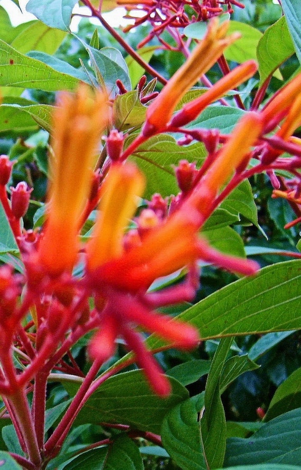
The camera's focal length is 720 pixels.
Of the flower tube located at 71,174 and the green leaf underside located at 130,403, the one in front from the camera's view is the flower tube.
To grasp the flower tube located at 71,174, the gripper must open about 5 mm.
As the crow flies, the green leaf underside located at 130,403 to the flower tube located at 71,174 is 91 mm.
